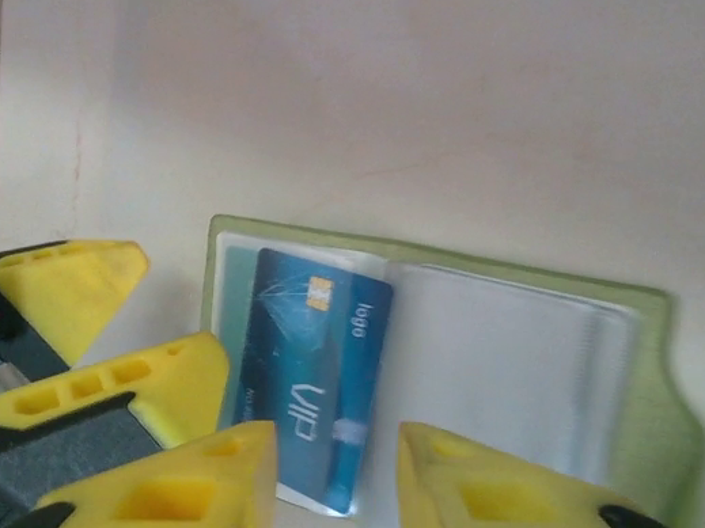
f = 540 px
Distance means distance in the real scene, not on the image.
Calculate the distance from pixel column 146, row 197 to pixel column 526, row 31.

About 22.7 centimeters

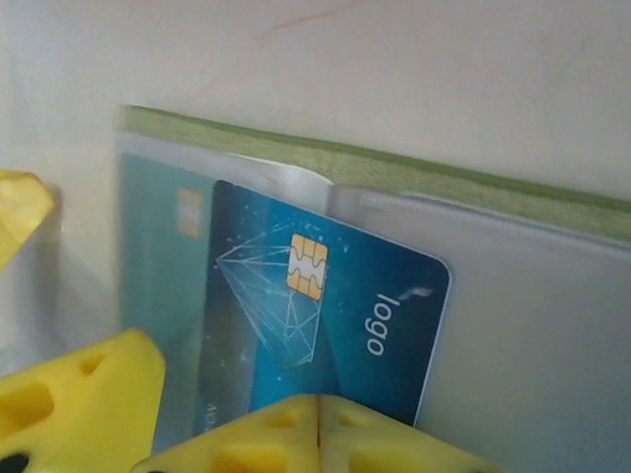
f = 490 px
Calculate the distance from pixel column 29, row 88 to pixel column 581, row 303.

About 20.0 centimeters

